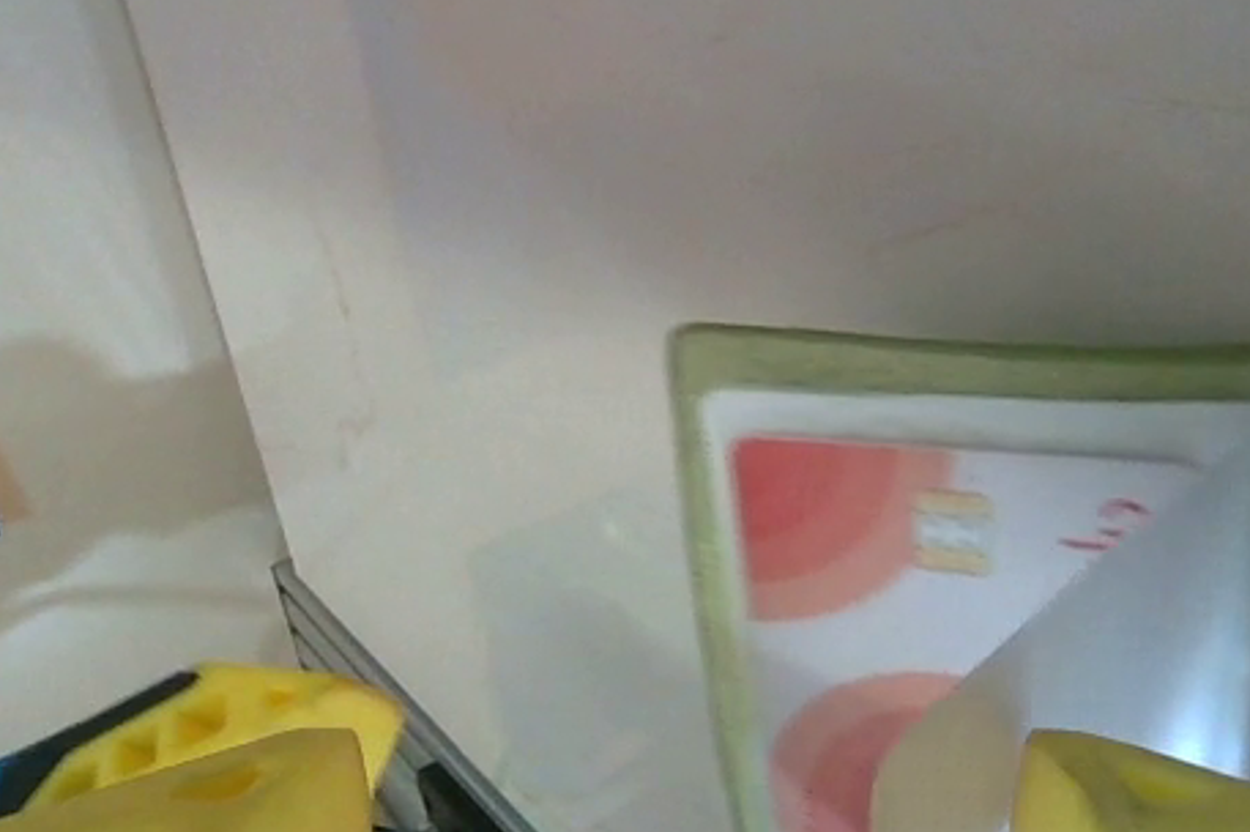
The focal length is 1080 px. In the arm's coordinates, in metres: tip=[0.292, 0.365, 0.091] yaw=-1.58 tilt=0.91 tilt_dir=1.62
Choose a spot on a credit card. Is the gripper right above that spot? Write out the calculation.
Credit card: at (887, 529)
Spot straight below the gripper: (1076, 540)
Error right in the image ≈ -0.020 m
Error up in the image ≈ -0.006 m
Image right, in the arm's axes = (cos(yaw), sin(yaw)) = (cos(-1.58), sin(-1.58)) = (-0.009, -1.000)
Image up, in the arm's axes = (-sin(yaw), cos(yaw)) = (1.000, -0.009)
Move = error right × image right + error up × image up = -0.020 × (-0.009, -1.000) + (-0.006) × (1.000, -0.009) = (-0.006, 0.020) m
New position = tip + move = (0.292, 0.365) + (-0.006, 0.020) = (0.286, 0.385) m
Distance to move = √((-0.006)² + 0.020²) = 0.021 m
Lined up (within 0.02 m)? 0.021 ≥ 0.02, so no
